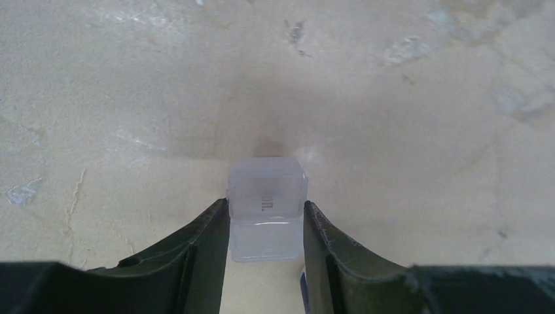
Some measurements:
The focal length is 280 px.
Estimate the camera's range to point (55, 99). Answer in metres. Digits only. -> 0.152
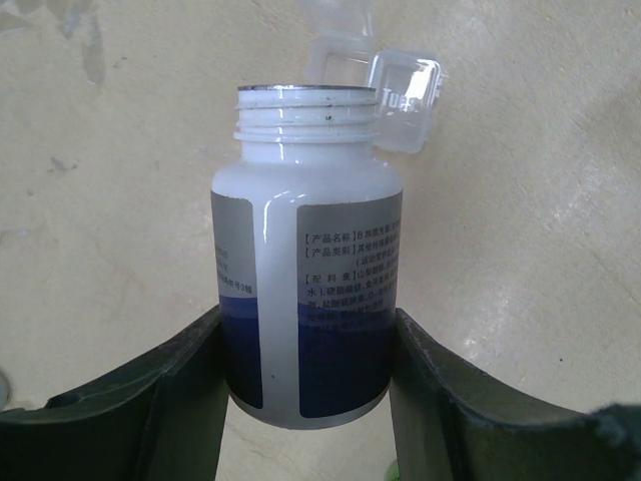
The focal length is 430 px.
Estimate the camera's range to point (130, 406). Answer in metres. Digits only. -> 0.069
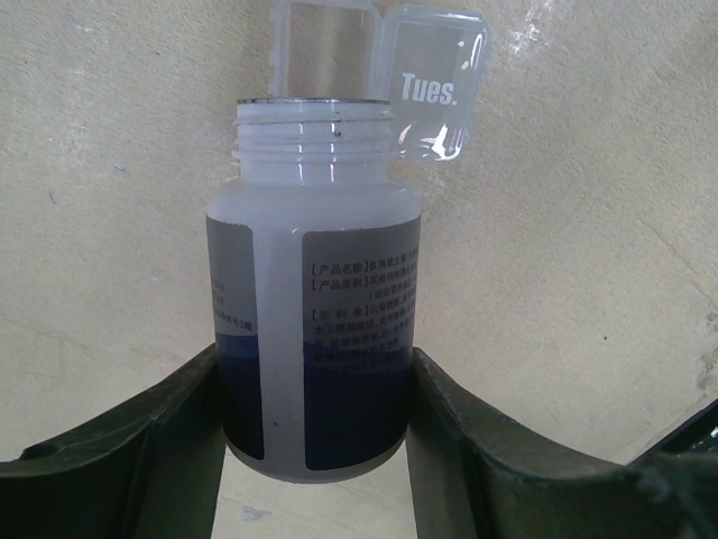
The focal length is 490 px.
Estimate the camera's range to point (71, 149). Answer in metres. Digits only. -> 0.160
